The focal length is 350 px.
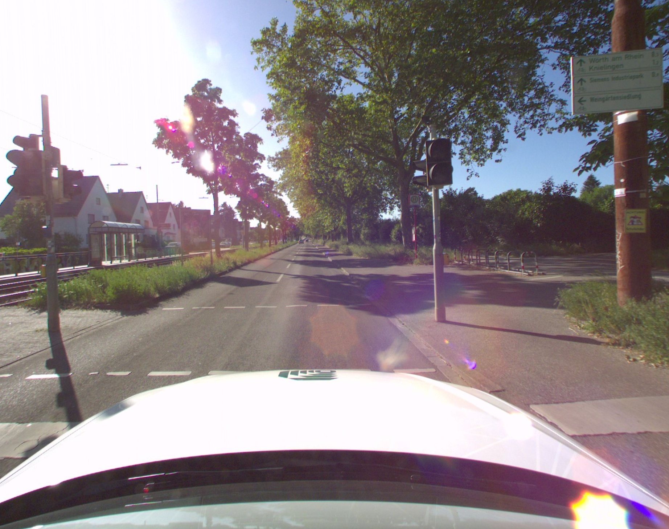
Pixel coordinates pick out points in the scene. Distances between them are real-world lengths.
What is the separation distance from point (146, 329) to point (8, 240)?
44377 mm

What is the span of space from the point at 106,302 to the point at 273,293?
4164mm

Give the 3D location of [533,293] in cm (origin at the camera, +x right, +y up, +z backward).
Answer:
(426, -58, -816)

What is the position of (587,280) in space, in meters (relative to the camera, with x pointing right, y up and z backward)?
(3.98, -0.23, -6.04)

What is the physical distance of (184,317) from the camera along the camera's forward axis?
22.1 feet

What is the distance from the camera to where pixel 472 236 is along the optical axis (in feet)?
74.3

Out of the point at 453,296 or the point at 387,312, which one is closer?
the point at 387,312

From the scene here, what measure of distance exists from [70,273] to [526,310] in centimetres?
2057

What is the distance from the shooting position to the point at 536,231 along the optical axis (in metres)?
18.1

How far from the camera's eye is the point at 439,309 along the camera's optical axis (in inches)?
284

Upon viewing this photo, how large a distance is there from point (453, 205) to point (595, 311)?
2280 cm

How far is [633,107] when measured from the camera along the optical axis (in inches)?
188

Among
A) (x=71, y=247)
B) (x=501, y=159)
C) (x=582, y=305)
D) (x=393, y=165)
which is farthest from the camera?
(x=71, y=247)

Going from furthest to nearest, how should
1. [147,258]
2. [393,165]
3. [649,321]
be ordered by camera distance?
[147,258] → [393,165] → [649,321]

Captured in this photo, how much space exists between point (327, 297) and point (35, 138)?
6709mm

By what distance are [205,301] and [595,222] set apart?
17731 mm

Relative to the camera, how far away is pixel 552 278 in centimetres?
1001

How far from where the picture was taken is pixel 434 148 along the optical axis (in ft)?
19.3

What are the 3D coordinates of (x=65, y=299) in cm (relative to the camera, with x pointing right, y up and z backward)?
(-642, -83, -789)

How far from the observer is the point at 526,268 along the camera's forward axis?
1252 centimetres

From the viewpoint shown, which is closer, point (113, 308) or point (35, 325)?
point (35, 325)

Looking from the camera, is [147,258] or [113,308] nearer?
[113,308]

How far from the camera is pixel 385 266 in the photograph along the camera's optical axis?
53.6 ft
